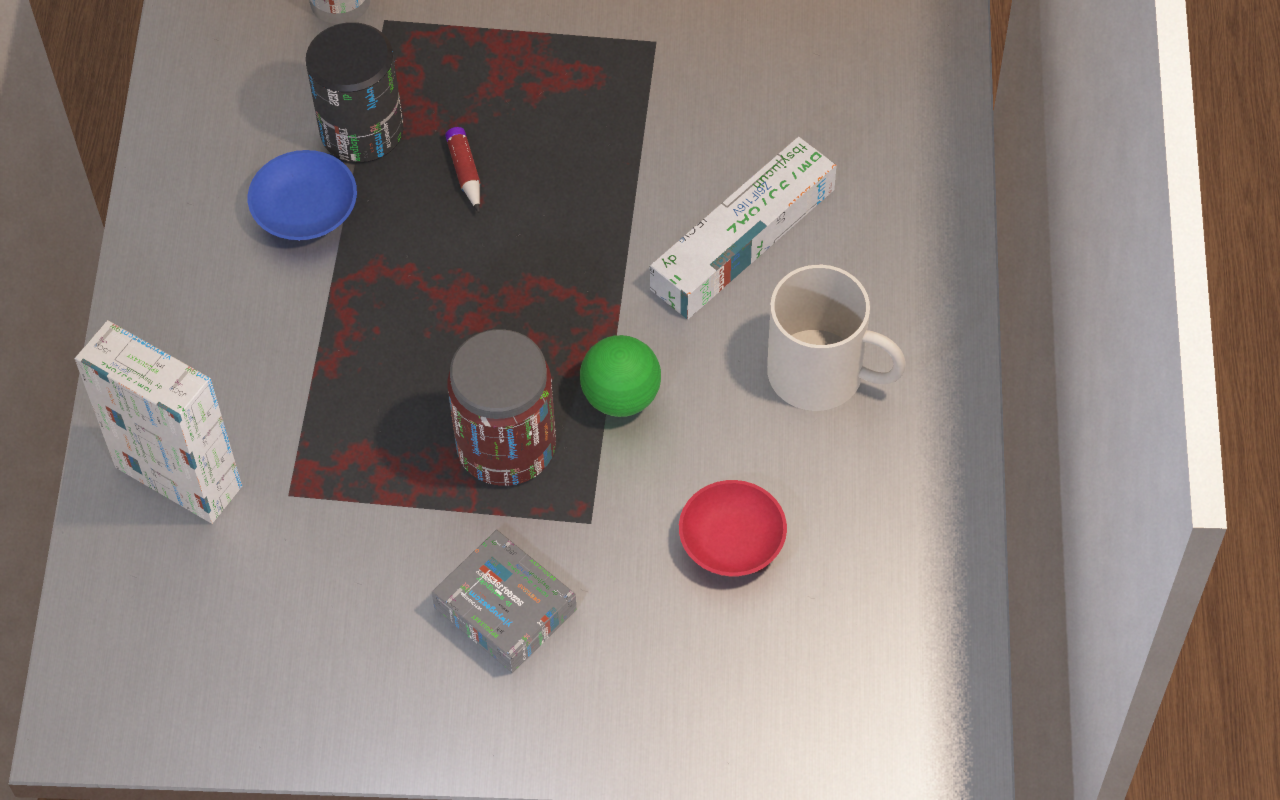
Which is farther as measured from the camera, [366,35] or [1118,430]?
[366,35]

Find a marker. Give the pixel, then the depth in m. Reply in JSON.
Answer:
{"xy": [464, 164], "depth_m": 2.314}

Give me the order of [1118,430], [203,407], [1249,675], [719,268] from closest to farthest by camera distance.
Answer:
[1118,430]
[203,407]
[719,268]
[1249,675]

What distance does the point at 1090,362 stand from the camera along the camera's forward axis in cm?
206.0

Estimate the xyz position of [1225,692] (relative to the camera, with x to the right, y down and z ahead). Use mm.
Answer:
(651, 325, 2971)

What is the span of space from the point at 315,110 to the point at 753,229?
1.295 ft

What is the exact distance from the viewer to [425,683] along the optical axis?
6.841ft

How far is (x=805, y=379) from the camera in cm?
216.5

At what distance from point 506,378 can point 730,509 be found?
0.714 ft

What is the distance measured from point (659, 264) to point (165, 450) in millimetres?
442

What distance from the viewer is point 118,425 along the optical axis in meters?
2.101

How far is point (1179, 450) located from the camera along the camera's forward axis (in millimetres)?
1646

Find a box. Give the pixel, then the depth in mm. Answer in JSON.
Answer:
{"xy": [160, 421], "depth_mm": 2039}

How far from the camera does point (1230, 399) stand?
10.374ft

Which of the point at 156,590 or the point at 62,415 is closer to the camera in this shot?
the point at 156,590

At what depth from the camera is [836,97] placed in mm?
2369

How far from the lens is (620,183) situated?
2.324 meters

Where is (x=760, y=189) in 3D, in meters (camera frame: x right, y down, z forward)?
(0.102, -0.179, 2.272)

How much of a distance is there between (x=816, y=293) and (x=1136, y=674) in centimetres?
52.1
